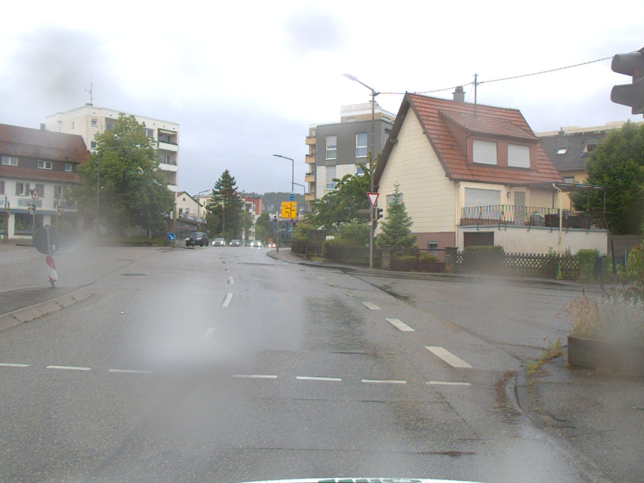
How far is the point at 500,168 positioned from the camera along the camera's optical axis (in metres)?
34.7

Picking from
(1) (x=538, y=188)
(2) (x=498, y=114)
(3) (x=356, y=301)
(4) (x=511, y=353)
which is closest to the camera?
(4) (x=511, y=353)

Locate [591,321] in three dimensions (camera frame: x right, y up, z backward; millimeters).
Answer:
(3201, -910, -7673)

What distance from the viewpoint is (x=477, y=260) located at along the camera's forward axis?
94.0 feet

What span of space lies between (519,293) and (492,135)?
17.9 m

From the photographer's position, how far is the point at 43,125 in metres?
80.2

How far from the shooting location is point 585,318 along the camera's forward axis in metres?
7.66

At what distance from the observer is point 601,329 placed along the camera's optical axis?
7.56m

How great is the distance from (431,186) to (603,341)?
2779 centimetres

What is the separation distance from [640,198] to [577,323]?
35.0m

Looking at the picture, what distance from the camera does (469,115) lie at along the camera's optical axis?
1439 inches

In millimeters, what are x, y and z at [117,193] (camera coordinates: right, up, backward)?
(-23016, 5130, -73618)

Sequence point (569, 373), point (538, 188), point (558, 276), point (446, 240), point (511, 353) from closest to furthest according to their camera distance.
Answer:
point (569, 373) < point (511, 353) < point (558, 276) < point (446, 240) < point (538, 188)

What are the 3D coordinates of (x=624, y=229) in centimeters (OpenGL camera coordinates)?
(1920, 75, -4085)

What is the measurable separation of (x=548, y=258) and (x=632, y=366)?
66.2 feet

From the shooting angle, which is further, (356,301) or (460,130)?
(460,130)

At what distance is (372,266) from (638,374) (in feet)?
82.0

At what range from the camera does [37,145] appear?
256 ft

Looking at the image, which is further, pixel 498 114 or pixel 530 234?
pixel 498 114

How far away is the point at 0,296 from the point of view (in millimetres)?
12648

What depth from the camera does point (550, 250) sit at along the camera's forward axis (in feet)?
103

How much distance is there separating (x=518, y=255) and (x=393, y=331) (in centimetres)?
1757

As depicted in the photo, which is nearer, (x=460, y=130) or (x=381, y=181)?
(x=460, y=130)
